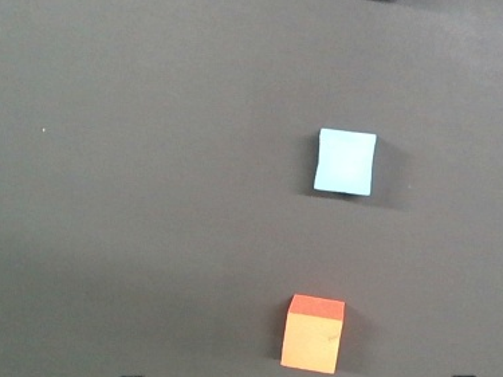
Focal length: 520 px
Prompt: Let's figure out how wide the orange block located at (x=314, y=319) is.
Response: about 6.0 centimetres

Prompt: the light blue block located at (x=344, y=169), width
Response: about 5.5 centimetres

Prompt: At what distance from the camera does the orange block located at (x=314, y=319) appear?
Response: about 56.1 centimetres

